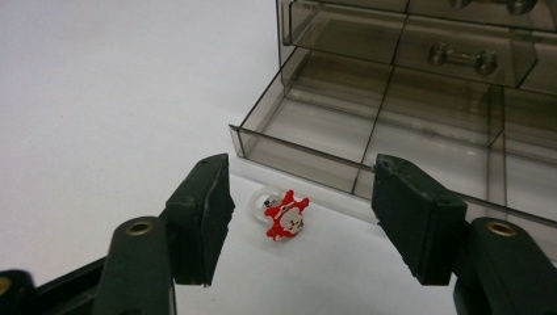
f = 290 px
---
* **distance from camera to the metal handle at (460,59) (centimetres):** 16.3
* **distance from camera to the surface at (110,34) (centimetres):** 32.1
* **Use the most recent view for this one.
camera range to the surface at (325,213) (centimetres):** 16.2
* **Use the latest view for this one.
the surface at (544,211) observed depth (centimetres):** 15.5
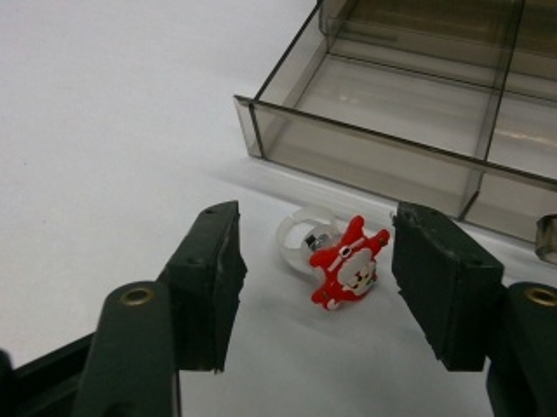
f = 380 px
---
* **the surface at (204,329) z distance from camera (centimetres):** 6.5
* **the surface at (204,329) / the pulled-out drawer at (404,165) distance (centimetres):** 7.5
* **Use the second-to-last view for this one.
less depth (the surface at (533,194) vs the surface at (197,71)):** surface at (533,194)
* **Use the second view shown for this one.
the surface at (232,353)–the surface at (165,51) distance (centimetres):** 15.4
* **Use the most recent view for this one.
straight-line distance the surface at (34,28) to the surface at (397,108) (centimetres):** 20.6
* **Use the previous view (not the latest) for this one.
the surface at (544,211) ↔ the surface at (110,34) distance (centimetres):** 40.9
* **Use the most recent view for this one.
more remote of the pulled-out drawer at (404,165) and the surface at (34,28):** surface at (34,28)
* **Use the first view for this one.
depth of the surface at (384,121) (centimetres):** 20.5
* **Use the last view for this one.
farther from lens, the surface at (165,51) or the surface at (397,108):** surface at (165,51)
